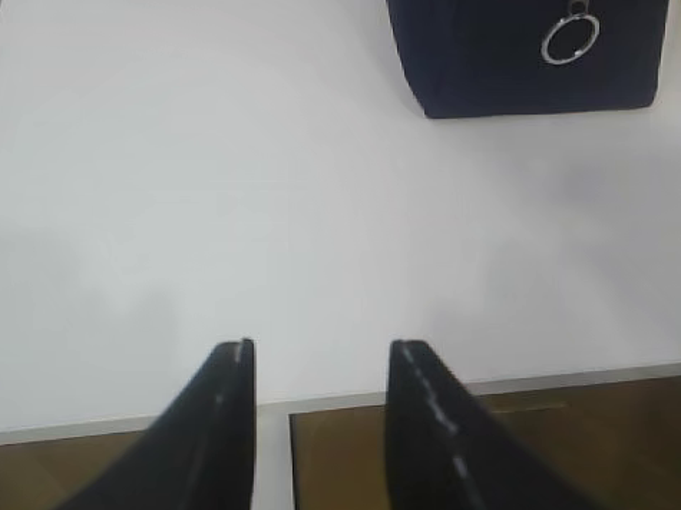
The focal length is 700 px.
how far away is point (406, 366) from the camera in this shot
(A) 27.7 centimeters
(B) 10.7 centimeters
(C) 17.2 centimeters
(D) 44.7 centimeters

B

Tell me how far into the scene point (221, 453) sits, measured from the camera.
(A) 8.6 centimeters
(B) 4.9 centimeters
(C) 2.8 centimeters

A

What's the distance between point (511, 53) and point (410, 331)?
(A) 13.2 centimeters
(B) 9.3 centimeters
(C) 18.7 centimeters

A

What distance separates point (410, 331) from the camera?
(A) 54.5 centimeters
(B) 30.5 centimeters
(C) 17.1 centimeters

B

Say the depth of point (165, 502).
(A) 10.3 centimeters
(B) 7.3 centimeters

B

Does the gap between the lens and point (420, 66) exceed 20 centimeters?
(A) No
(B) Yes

B

